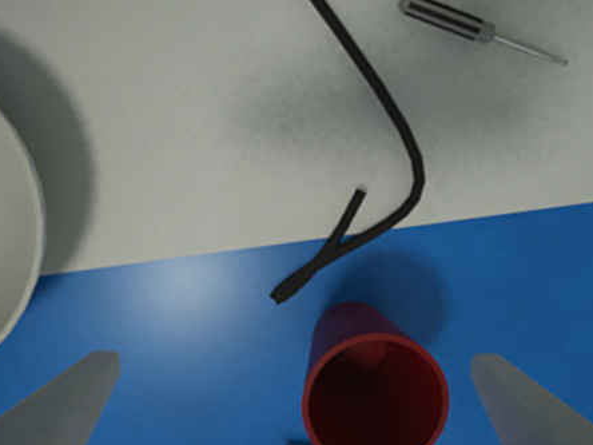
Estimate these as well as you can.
Distance (the cup at pixel x=370, y=392, the spot at x=112, y=83):
22.4 cm
depth reading for the screwdriver at pixel x=464, y=24:
29.0 cm
the spot at x=254, y=43 depth:
29.9 cm
the spot at x=444, y=302 distance from lens:
32.7 cm
distance camera to the spot at x=558, y=271:
32.6 cm
3D dist the spot at x=400, y=115 to the screwdriver at pixel x=464, y=24:
5.8 cm
range to the spot at x=112, y=83:
30.0 cm
